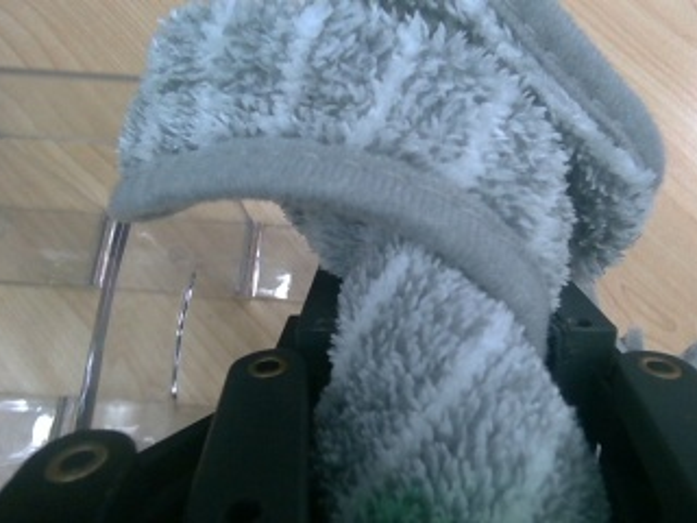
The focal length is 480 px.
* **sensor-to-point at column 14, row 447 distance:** 24.3 centimeters
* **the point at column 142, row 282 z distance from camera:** 26.1 centimeters
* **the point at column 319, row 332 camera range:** 8.2 centimeters
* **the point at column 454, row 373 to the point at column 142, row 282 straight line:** 23.1 centimeters
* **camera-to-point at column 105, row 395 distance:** 24.7 centimeters
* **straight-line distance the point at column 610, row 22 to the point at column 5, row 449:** 42.1 centimeters
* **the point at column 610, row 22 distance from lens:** 29.4 centimeters
